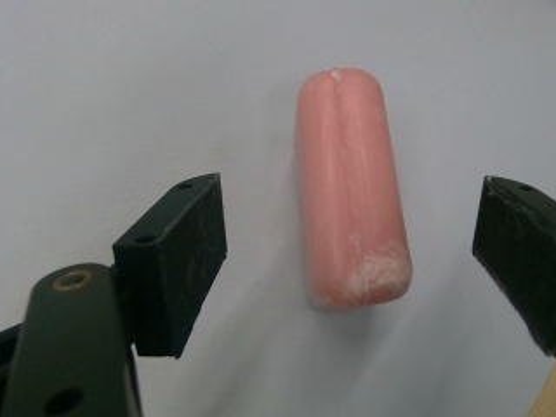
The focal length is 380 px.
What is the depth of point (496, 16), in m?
0.21
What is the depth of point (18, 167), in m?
0.16
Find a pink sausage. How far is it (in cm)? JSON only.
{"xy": [350, 186], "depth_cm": 11.5}
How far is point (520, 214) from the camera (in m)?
0.09
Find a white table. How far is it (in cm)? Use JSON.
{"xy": [89, 86], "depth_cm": 17.3}
